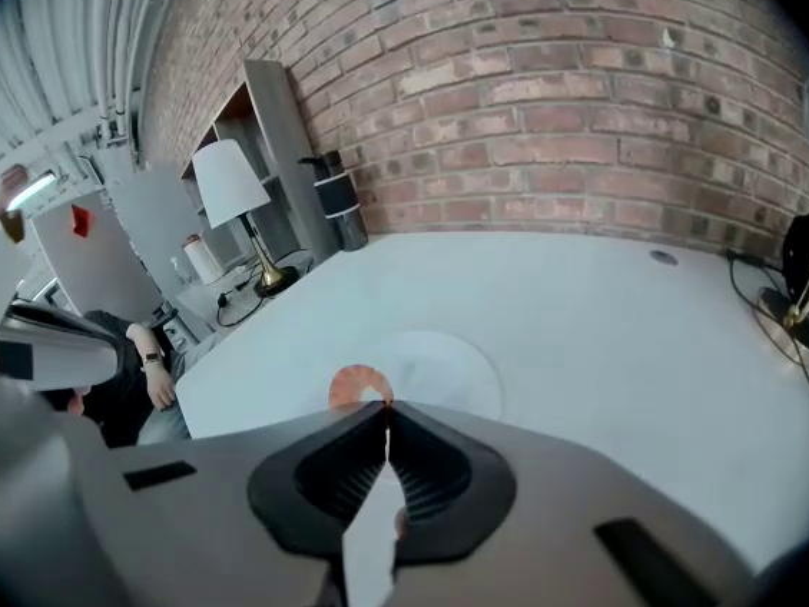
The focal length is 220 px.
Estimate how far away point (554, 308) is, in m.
0.224
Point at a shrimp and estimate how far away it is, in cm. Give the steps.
Location: (352, 387)
Edges: (329, 388), (388, 382)
Span in pixels = sqrt((388 - 329)^2 + (388 - 382)^2) = 59 px
Actual span ≈ 3.5 cm
Distance = focal length * actual span / span in pixels = 220 * 3.5 / 59 = 13.1 cm
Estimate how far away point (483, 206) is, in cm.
42.5
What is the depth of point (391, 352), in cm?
22.8
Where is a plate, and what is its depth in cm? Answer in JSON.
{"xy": [457, 362], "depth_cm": 19.7}
